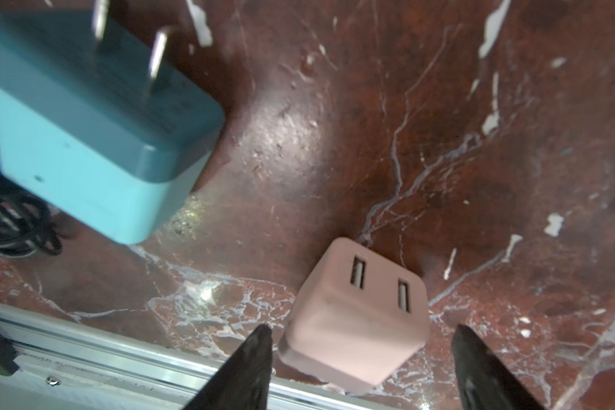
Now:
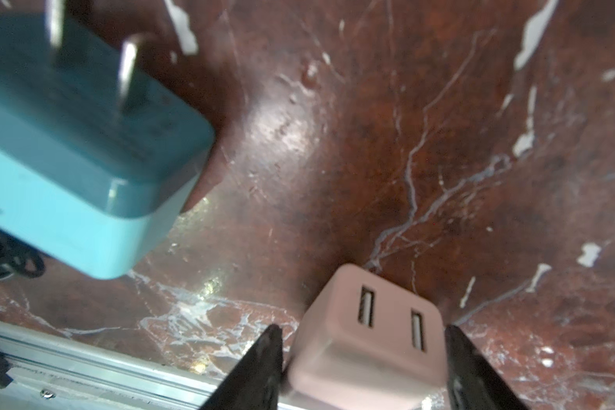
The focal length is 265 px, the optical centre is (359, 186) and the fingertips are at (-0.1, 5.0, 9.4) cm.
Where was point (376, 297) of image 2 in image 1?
[367, 266]
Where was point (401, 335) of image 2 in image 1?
[389, 298]
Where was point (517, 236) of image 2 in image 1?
[490, 209]
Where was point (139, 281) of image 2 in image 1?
[149, 261]
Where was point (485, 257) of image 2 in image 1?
[464, 229]
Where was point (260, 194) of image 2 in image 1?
[263, 172]
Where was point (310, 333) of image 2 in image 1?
[307, 296]
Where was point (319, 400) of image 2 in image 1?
[315, 360]
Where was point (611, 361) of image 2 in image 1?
[582, 329]
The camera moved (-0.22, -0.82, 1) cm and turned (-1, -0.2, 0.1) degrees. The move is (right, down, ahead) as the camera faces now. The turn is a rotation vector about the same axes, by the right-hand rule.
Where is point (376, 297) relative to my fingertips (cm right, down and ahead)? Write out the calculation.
Same point in image 1: (367, 266)
Lens distortion: small
With the camera's turn undone = (367, 266) rotated by (1, 0.2, -0.1) degrees = (368, 261)
Disparity in y = 261 − 297 = -36 px
Pixels from centre = 261 − 186 = 75 px
Depth = (focal length × move down − pixels from centre × move ahead) ÷ disparity = (265 × (-0.82) − 75 × 1) ÷ (-36) = (-217.3 − 75) ÷ (-36) = -292.3 ÷ (-36) = 8.1 cm
Right of the camera ≈ 0.5 cm
Down from the camera ≈ 3.2 cm
Offset = (right, down, depth) − fingertips = (0.5, 3.2, 8.1) − (-0.1, 5.0, 9.4) = (0.6, -1.8, -1.3) cm
Would closing now pinch that exact spot? no
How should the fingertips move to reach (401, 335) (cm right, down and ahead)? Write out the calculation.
Same point in image 1: (389, 298)
Lens distortion: small
With the camera's turn undone = (389, 298) rotated by (1, 0.2, -0.1) degrees = (390, 293)
Disparity in y = 293 − 335 = -42 px
Pixels from centre = 293 − 186 = 107 px
Depth = (focal length × move down − pixels from centre × move ahead) ÷ disparity = (265 × (-0.82) − 107 × 1) ÷ (-42) = (-217.3 − 107) ÷ (-42) = -324.3 ÷ (-42) = 7.7 cm
Right of the camera ≈ 1.2 cm
Down from the camera ≈ 4.1 cm
Offset = (right, down, depth) − fingertips = (1.2, 4.1, 7.7) − (-0.1, 5.0, 9.4) = (1.3, -0.9, -1.7) cm
Would closing now pinch that exact spot? maybe
